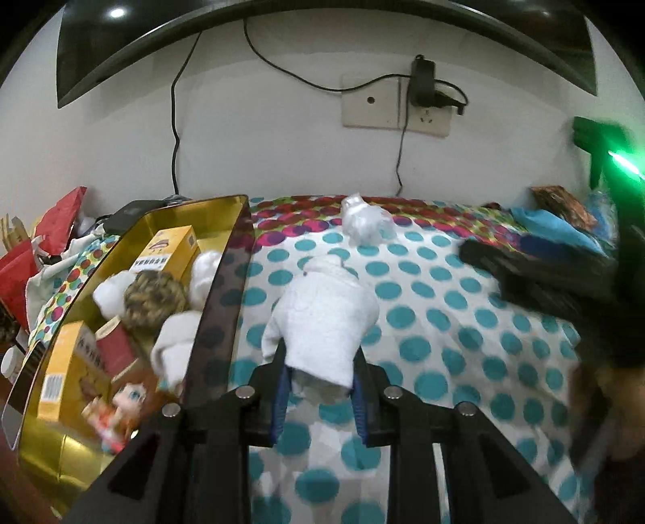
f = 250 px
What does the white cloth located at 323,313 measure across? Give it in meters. roughly 0.045 meters
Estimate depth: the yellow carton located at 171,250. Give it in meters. roughly 0.223 meters
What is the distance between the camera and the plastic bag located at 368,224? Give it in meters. roughly 0.255 meters
